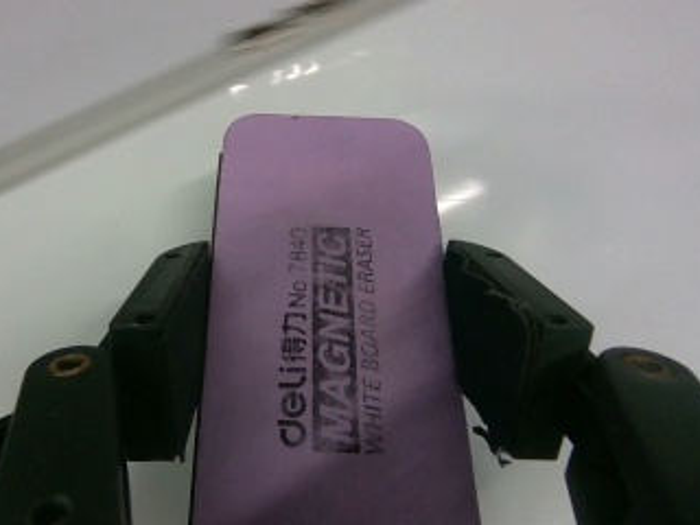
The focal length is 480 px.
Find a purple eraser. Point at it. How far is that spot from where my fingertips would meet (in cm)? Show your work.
Where the fingertips would meet: pixel (322, 294), depth ≈ 11.4 cm
Purple eraser: pixel (335, 442), depth ≈ 7.7 cm
Ahead = object depth − fingertip depth = 7.7 − 11.4 = -3.7 cm
Right of the fingertips ≈ -0.1 cm
Down from the fingertips ≈ 2.2 cm
Straight-line distance = √(ahead² + right² + down²) = √((-3.7)² + (-0.1)² + 2.2²) = 4.3 cm
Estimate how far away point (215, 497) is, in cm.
7.3
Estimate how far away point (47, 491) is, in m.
0.046
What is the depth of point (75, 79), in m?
0.181
